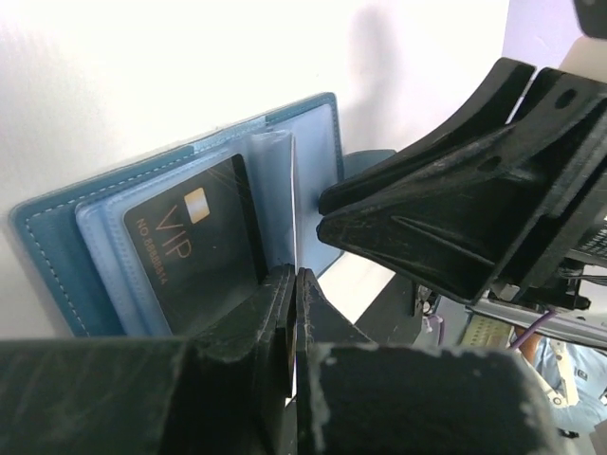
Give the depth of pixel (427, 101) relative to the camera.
approximately 33.4 centimeters
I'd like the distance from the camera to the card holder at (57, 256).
approximately 10.4 centimeters
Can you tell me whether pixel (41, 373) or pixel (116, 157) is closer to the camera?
pixel (41, 373)
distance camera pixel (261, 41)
approximately 15.5 centimeters
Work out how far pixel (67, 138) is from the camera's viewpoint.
approximately 10.2 centimeters
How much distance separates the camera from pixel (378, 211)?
approximately 17.2 centimeters
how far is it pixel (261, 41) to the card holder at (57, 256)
approximately 11.3 centimeters
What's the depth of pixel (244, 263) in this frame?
approximately 16.4 centimeters
